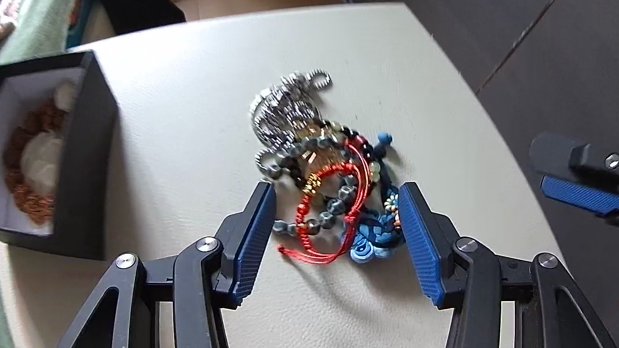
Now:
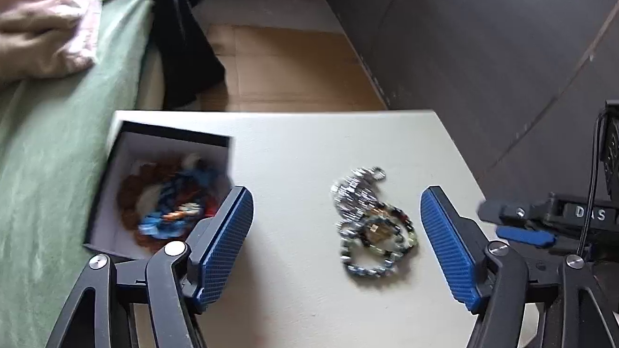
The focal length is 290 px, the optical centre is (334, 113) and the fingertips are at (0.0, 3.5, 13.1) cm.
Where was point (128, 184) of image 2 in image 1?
[14, 139]
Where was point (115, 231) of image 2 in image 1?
[6, 199]
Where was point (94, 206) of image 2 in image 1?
out of view
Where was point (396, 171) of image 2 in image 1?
[350, 75]
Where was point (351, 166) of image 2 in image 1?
[283, 71]
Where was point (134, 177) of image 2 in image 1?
[20, 129]
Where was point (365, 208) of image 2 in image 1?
[297, 130]
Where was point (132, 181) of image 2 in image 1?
[18, 134]
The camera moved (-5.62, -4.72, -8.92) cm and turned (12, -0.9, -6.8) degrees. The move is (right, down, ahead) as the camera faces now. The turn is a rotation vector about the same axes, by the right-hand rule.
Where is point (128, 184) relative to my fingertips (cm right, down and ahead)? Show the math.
In image 1: (14, 139)
Lens distortion: too large to triangulate
Depth by eye ≈ 19.6 cm
Right of the camera ≈ -17.6 cm
Down from the camera ≈ 6.1 cm
Offset = (right, down, depth) − fingertips = (-17.6, 6.1, 19.6) − (0.0, 3.5, 13.1) = (-17.6, 2.6, 6.5) cm
Between the fingers? no
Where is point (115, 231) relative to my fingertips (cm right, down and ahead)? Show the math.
In image 1: (6, 199)
Lens distortion: too large to triangulate
Depth by eye ≈ 16.8 cm
Right of the camera ≈ -17.6 cm
Down from the camera ≈ 9.5 cm
Offset = (right, down, depth) − fingertips = (-17.6, 9.5, 16.8) − (0.0, 3.5, 13.1) = (-17.6, 6.0, 3.7) cm
Between the fingers? no
